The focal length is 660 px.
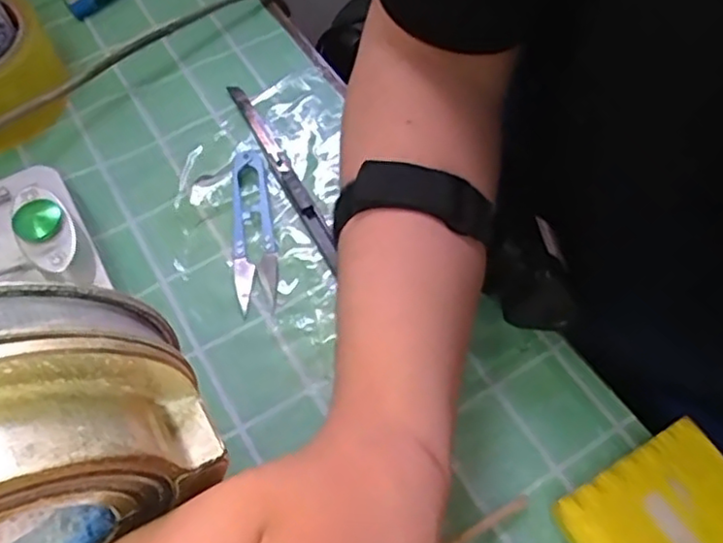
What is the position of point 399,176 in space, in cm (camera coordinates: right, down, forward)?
(1.6, -4.1, 28.6)

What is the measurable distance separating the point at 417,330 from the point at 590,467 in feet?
0.441

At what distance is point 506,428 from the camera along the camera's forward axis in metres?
0.317

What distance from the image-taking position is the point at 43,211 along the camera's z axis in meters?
0.328

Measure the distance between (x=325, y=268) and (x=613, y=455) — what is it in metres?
0.176

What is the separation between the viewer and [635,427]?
0.315 m

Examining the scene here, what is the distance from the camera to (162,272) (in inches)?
14.44

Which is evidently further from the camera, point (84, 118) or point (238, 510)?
point (84, 118)

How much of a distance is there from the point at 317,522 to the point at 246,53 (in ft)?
1.185

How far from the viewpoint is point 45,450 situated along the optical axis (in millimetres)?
135

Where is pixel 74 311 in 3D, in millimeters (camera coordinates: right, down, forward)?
(-66, 9, 152)

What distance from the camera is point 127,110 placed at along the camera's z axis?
42.3 centimetres

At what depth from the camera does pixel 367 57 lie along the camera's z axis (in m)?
0.339

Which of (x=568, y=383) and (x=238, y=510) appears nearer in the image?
(x=238, y=510)

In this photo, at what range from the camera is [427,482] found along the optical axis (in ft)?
0.631

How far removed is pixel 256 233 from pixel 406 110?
121mm

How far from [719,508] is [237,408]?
0.731 ft

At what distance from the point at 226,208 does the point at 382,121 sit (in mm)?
124

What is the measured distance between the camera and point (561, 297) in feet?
0.990

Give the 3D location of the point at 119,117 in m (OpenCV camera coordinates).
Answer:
(-0.154, -0.098, 0.421)

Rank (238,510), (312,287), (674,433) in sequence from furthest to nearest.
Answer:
1. (312,287)
2. (674,433)
3. (238,510)

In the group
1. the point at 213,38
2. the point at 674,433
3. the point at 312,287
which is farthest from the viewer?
the point at 213,38

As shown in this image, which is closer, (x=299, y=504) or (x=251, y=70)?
(x=299, y=504)
